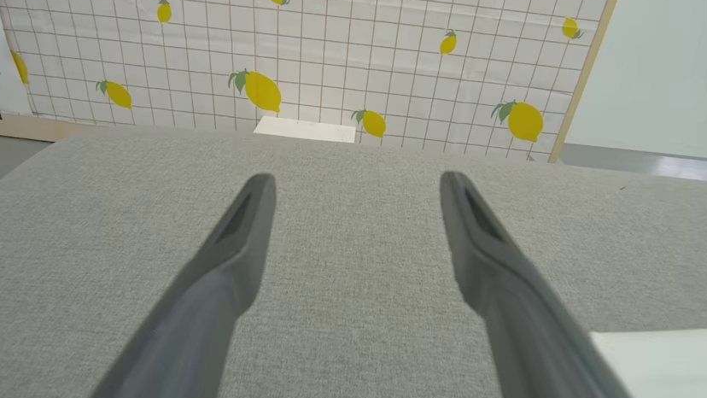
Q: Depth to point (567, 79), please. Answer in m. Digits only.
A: 0.829
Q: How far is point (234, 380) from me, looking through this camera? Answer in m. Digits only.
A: 0.212
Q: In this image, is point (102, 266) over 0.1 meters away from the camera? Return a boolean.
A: true
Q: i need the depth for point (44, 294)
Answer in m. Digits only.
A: 0.244
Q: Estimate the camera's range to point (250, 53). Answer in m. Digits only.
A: 0.831
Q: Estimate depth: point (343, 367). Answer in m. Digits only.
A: 0.223
